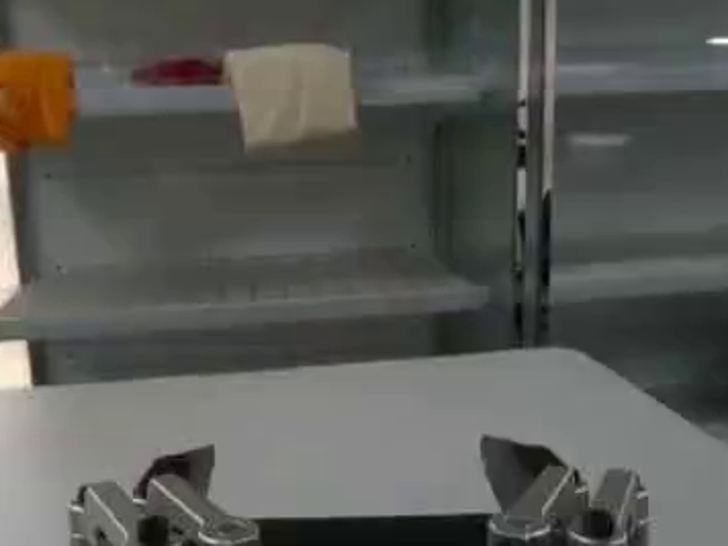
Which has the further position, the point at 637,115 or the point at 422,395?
the point at 637,115

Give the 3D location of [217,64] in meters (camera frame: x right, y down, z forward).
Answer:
(-0.268, -0.378, 1.247)

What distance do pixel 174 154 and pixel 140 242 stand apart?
8.23 inches

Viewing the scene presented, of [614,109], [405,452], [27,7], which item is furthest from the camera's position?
[614,109]

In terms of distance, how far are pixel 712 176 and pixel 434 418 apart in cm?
142.0

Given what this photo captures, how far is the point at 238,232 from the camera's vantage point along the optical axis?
1522mm

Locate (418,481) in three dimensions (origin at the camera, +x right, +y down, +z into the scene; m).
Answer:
(0.034, 0.131, 0.420)

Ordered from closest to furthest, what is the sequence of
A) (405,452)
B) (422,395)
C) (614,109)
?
(405,452) < (422,395) < (614,109)

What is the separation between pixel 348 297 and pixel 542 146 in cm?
40.5

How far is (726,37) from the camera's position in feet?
5.36

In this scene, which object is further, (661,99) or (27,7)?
(661,99)

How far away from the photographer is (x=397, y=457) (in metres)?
0.45

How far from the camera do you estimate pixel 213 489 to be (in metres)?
0.42

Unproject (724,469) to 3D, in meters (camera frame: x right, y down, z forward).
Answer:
(0.226, 0.123, 0.425)

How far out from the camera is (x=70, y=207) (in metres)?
1.46

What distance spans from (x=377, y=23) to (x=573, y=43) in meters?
0.45

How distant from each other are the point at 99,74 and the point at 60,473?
1130mm

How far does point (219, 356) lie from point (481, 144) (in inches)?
29.06

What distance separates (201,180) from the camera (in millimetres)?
1489

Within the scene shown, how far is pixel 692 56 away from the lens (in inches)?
63.73

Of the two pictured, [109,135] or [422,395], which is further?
[109,135]

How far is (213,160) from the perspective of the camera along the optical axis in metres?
1.49

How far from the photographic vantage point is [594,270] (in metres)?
1.34
